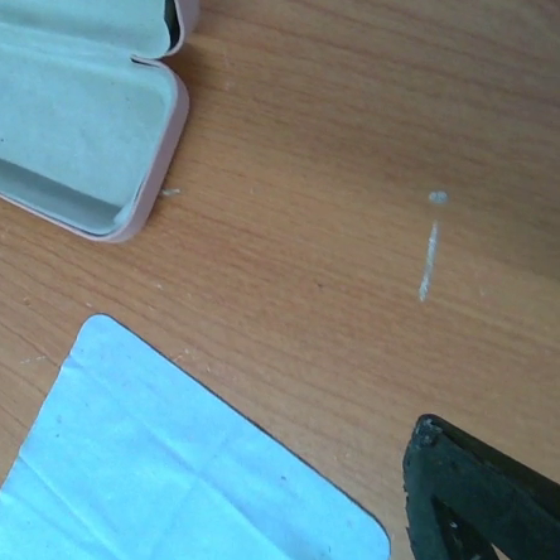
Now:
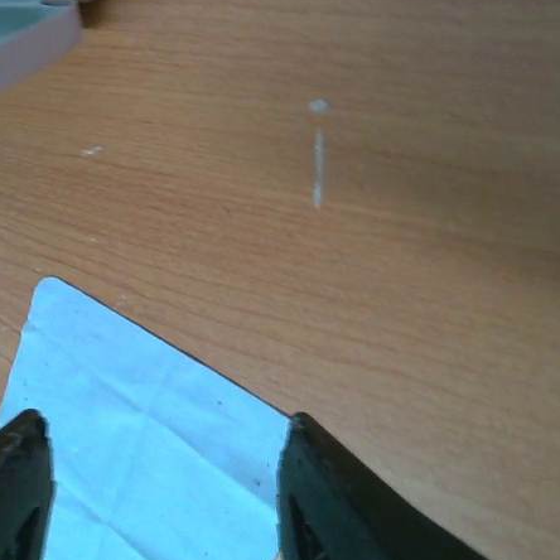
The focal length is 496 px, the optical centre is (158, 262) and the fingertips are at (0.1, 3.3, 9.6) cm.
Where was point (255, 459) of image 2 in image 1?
[316, 541]
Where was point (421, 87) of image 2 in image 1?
[556, 200]
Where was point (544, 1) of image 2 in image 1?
out of view
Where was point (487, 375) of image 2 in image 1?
out of view
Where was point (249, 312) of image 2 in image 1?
[328, 392]
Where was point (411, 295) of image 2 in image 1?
[513, 408]
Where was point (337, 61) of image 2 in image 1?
[467, 154]
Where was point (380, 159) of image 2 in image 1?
[500, 265]
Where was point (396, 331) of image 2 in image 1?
[491, 440]
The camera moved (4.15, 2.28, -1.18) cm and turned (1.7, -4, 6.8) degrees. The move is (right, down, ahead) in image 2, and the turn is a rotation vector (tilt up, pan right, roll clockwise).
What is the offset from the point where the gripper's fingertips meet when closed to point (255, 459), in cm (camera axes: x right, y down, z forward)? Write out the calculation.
In image 1: (316, 541)
Lens distortion: small
Without the rotation = (316, 541) rotated by (-1.7, 4, -6.8) degrees = (393, 545)
Parallax in x = 393 - 255 = 138 px
Pixels from centre = 393 - 158 = 235 px
Depth = (focal length · move right - pixels from centre · move ahead) / parallax = (496 · 4.15 - 235 · (-1.18)) / 138 = (2058.4 - (-277.3)) / 138 = 2335.7 / 138 = 16.9 cm
Right of the camera = (x - centre x) · depth / focal length = (255 - 158) · 16.9 / 496 = 3.3 cm
Down from the camera = (y - centre y) · depth / focal length = (459 - 262) · 16.9 / 496 = 6.7 cm
From the fingertips = (right, down, depth) - fingertips = (3.3, 6.7, 16.9) - (0.1, 3.3, 9.6) = (3.2, 3.4, 7.3) cm
If I closed now, would that point be between the fingertips? no
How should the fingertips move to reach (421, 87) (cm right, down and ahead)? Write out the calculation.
In image 1: (556, 200)
Lens distortion: small
Without the rotation = (556, 200) rotated by (-1.7, 4, -6.8) degrees = (604, 160)
Parallax in x = 604 - 421 = 183 px
Pixels from centre = 604 - 158 = 446 px
Depth = (focal length · move right - pixels from centre · move ahead) / parallax = (496 · 4.15 - 446 · (-1.18)) / 183 = (2058.4 - (-526.28)) / 183 = 2584.68 / 183 = 14.1 cm
Right of the camera = (x - centre x) · depth / focal length = (421 - 158) · 14.1 / 496 = 7.5 cm
Down from the camera = (y - centre y) · depth / focal length = (87 - 262) · 14.1 / 496 = -5.0 cm
From the fingertips = (right, down, depth) - fingertips = (7.5, -5.0, 14.1) - (0.1, 3.3, 9.6) = (7.4, -8.3, 4.5) cm
If I closed now, would that point be between the fingertips? no
